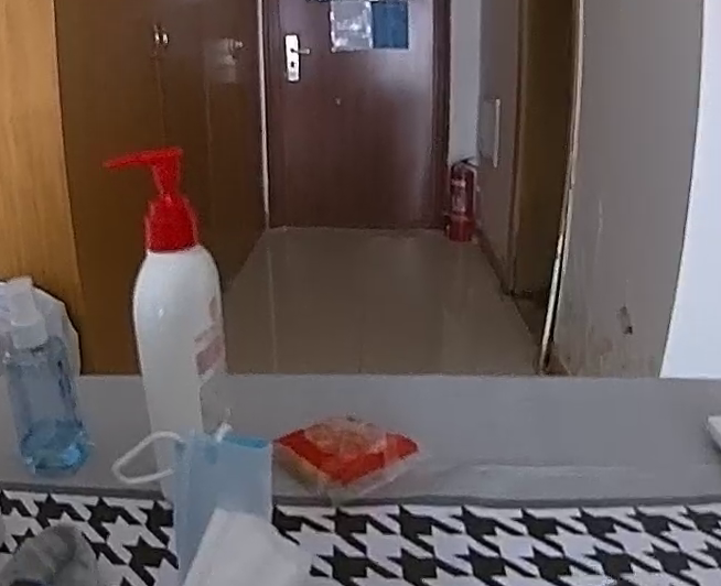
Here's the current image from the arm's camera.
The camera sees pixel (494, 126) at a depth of 3.2 meters.
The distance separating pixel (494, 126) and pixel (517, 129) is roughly 0.5 meters.
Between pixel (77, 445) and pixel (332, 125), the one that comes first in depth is pixel (77, 445).
